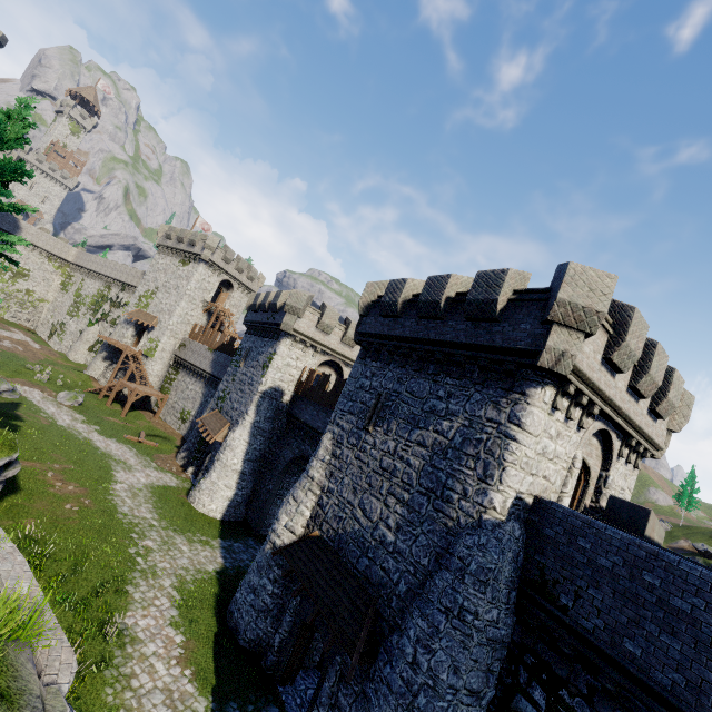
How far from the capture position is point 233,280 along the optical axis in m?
50.6

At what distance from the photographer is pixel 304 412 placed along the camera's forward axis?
2572 centimetres

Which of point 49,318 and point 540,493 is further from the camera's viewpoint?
point 49,318

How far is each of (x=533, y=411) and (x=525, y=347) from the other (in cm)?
190

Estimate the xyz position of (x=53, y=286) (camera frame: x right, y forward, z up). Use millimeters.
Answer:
(-52497, 61875, 12085)

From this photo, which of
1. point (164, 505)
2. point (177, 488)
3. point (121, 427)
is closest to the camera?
point (164, 505)

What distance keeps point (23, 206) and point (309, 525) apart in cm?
1720

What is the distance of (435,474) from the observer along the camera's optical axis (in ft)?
39.4

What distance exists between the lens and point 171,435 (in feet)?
124

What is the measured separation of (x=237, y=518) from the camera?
25734 millimetres

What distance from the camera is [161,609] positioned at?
14.8 metres

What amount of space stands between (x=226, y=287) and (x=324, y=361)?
28.7 m

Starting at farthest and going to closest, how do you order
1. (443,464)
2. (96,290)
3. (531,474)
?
(96,290), (443,464), (531,474)

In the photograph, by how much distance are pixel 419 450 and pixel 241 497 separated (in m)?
18.1

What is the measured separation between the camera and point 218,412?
30812 millimetres

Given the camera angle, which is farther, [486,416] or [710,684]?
[486,416]

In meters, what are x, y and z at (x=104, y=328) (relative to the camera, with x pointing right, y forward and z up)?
(-38.33, 54.16, 4.15)

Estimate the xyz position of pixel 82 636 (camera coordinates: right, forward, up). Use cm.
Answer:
(-929, 1211, -956)

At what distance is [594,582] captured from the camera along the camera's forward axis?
8758 millimetres

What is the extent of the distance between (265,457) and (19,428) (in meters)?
17.2

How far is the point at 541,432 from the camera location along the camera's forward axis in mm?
10711

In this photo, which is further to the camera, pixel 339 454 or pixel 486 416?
pixel 339 454

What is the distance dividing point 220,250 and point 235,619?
42.2m
